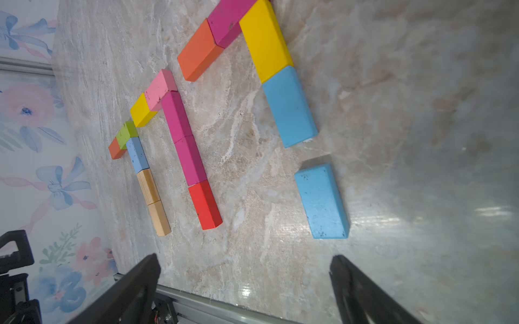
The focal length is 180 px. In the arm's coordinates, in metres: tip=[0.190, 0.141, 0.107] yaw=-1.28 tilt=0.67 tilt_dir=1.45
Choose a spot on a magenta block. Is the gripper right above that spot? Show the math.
Magenta block: at (224, 22)
Spot straight below the gripper: (305, 205)
Gap right in the image ≈ -0.088 m
Gap up in the image ≈ 0.156 m
Image right, in the arm's axes = (cos(yaw), sin(yaw)) = (cos(-1.28), sin(-1.28)) = (0.287, -0.958)
Image up, in the arm's axes = (-sin(yaw), cos(yaw)) = (0.958, 0.287)
Move = gap right * image right + gap up * image up = -0.088 * (0.287, -0.958) + 0.156 * (0.958, 0.287) = (0.124, 0.129) m
Target = tip + move = (0.190, 0.141) + (0.124, 0.129) = (0.314, 0.270) m
Length of the move = sqrt(0.124^2 + 0.129^2) = 0.179 m
Lined up (within 0.02 m)? 0.179 >= 0.02, so no
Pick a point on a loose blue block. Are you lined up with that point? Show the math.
Loose blue block: at (323, 201)
Spot straight below the gripper: (305, 205)
Gap right in the image ≈ 0.015 m
Gap up in the image ≈ 0.008 m
Image right, in the arm's axes = (cos(yaw), sin(yaw)) = (cos(-1.28), sin(-1.28)) = (0.287, -0.958)
Image up, in the arm's axes = (-sin(yaw), cos(yaw)) = (0.958, 0.287)
Move = gap right * image right + gap up * image up = 0.015 * (0.287, -0.958) + 0.008 * (0.958, 0.287) = (0.012, -0.012) m
Target = tip + move = (0.190, 0.141) + (0.012, -0.012) = (0.202, 0.129) m
Length of the move = sqrt(0.012^2 + (-0.012)^2) = 0.017 m
Lined up (within 0.02 m)? 0.017 < 0.02, so yes
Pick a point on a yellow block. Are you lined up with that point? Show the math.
Yellow block: at (263, 39)
Spot straight below the gripper: (305, 205)
Gap right in the image ≈ -0.045 m
Gap up in the image ≈ 0.133 m
Image right, in the arm's axes = (cos(yaw), sin(yaw)) = (cos(-1.28), sin(-1.28)) = (0.287, -0.958)
Image up, in the arm's axes = (-sin(yaw), cos(yaw)) = (0.958, 0.287)
Move = gap right * image right + gap up * image up = -0.045 * (0.287, -0.958) + 0.133 * (0.958, 0.287) = (0.114, 0.081) m
Target = tip + move = (0.190, 0.141) + (0.114, 0.081) = (0.304, 0.222) m
Length of the move = sqrt(0.114^2 + 0.081^2) = 0.140 m
Lined up (within 0.02 m)? 0.140 >= 0.02, so no
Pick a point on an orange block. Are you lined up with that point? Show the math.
Orange block: at (199, 51)
Spot straight below the gripper: (305, 205)
Gap right in the image ≈ -0.125 m
Gap up in the image ≈ 0.139 m
Image right, in the arm's axes = (cos(yaw), sin(yaw)) = (cos(-1.28), sin(-1.28)) = (0.287, -0.958)
Image up, in the arm's axes = (-sin(yaw), cos(yaw)) = (0.958, 0.287)
Move = gap right * image right + gap up * image up = -0.125 * (0.287, -0.958) + 0.139 * (0.958, 0.287) = (0.097, 0.160) m
Target = tip + move = (0.190, 0.141) + (0.097, 0.160) = (0.287, 0.301) m
Length of the move = sqrt(0.097^2 + 0.160^2) = 0.187 m
Lined up (within 0.02 m)? 0.187 >= 0.02, so no
